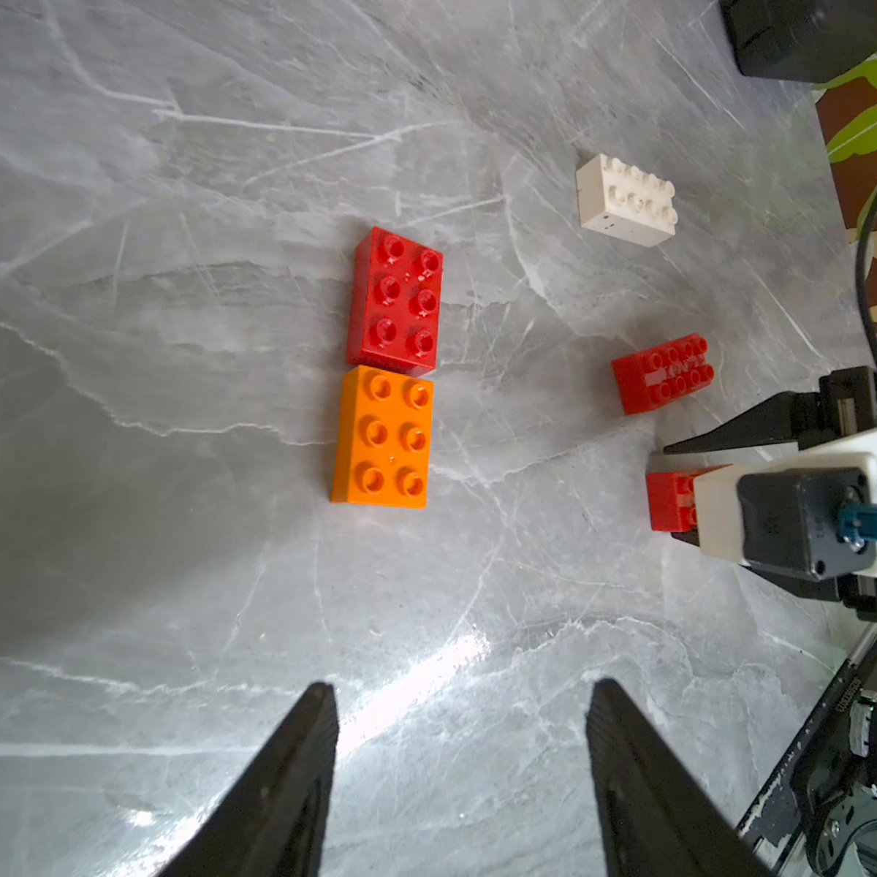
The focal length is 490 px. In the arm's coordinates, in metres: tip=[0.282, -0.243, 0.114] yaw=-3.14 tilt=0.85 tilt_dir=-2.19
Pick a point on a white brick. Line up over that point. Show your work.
White brick: at (624, 202)
Going straight down, the gripper lands at: (306, 628)
Error right in the image ≈ 0.156 m
Error up in the image ≈ 0.202 m
Image right, in the arm's axes = (cos(yaw), sin(yaw)) = (cos(-3.14), sin(-3.14)) = (-1.000, -0.002)
Image up, in the arm's axes = (-sin(yaw), cos(yaw)) = (0.002, -1.000)
Move = error right × image right + error up × image up = 0.156 × (-1.000, -0.002) + 0.202 × (0.002, -1.000) = (-0.156, -0.202) m
Target = tip + move = (0.282, -0.243) + (-0.156, -0.202) = (0.126, -0.445) m
Length of the move = √((-0.156)² + (-0.202)²) = 0.255 m
Lined up before moving (within 0.02 m)? 0.255 ≥ 0.02, so no
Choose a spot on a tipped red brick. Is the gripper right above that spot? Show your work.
Tipped red brick: at (663, 375)
Going straight down, the gripper lands at: (306, 628)
Error right in the image ≈ 0.193 m
Error up in the image ≈ 0.117 m
Image right, in the arm's axes = (cos(yaw), sin(yaw)) = (cos(-3.14), sin(-3.14)) = (-1.000, -0.002)
Image up, in the arm's axes = (-sin(yaw), cos(yaw)) = (0.002, -1.000)
Move = error right × image right + error up × image up = 0.193 × (-1.000, -0.002) + 0.117 × (0.002, -1.000) = (-0.193, -0.117) m
Target = tip + move = (0.282, -0.243) + (-0.193, -0.117) = (0.089, -0.360) m
Length of the move = √((-0.193)² + (-0.117)²) = 0.226 m
Lined up (within 0.02 m)? 0.226 ≥ 0.02, so no
